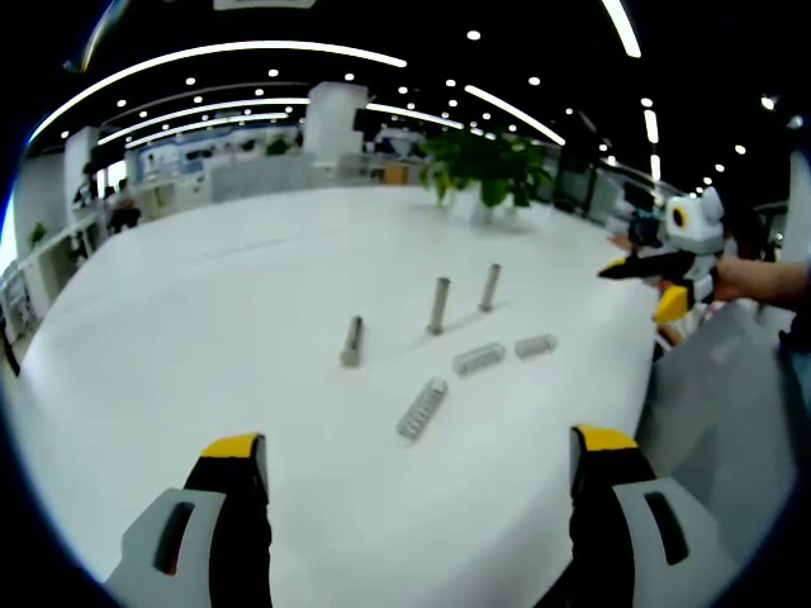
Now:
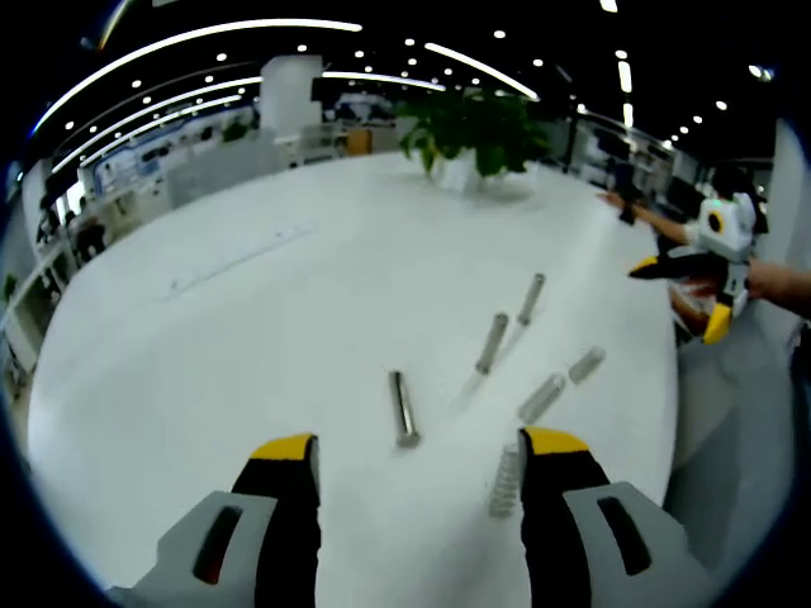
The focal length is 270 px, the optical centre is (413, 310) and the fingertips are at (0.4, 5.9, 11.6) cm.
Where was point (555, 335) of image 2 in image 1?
[512, 323]
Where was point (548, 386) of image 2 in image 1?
[484, 349]
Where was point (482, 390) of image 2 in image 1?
[427, 345]
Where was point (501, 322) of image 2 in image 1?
[444, 285]
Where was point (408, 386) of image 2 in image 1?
[366, 330]
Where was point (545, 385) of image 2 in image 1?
[482, 348]
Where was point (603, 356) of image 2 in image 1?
[556, 344]
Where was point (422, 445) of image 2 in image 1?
[363, 367]
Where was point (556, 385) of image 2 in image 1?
[495, 352]
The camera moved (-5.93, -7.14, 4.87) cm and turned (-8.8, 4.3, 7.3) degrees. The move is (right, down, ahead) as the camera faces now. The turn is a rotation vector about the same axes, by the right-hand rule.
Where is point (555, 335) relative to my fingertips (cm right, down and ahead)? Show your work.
Same point in image 1: (512, 323)
Lens distortion: too large to triangulate
Depth ≈ 26.0 cm
Right of the camera ≈ 15.2 cm
Down from the camera ≈ 2.6 cm
Offset = (right, down, depth) - fingertips = (15.2, 2.6, 26.0) - (0.4, 5.9, 11.6) = (14.8, -3.3, 14.4) cm
If I closed now, would that point be between the fingertips? no
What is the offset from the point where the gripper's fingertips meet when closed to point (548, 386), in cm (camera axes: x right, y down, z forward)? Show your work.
Same point in image 1: (484, 349)
Lens distortion: too large to triangulate
Depth ≈ 20.3 cm
Right of the camera ≈ 11.4 cm
Down from the camera ≈ 6.5 cm
Offset = (right, down, depth) - fingertips = (11.4, 6.5, 20.3) - (0.4, 5.9, 11.6) = (11.0, 0.6, 8.7) cm
If I closed now, would that point be between the fingertips? no
